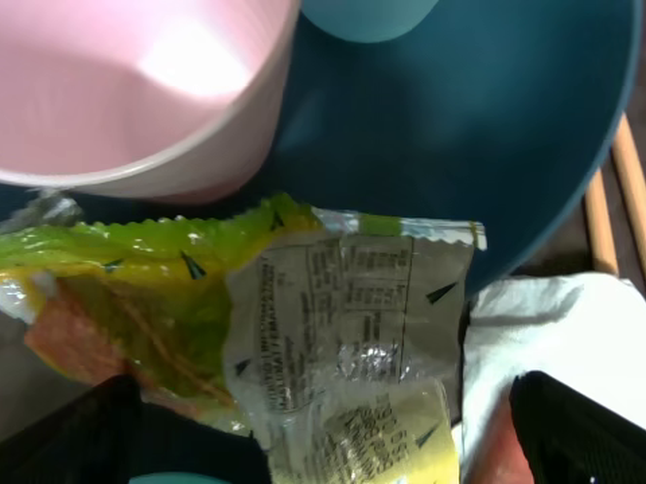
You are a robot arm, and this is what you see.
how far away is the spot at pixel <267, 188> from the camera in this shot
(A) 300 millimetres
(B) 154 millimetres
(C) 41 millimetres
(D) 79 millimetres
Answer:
B
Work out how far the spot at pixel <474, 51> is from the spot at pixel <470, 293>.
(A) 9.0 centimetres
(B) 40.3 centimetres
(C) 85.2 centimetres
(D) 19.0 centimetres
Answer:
A
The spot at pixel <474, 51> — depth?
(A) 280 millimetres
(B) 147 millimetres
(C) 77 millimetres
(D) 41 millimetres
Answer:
B
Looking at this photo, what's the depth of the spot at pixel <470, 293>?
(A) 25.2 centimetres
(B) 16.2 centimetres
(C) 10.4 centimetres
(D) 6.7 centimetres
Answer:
C
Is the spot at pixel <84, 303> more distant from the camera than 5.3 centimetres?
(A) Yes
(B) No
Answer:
A
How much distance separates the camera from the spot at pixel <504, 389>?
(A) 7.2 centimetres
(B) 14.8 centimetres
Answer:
B
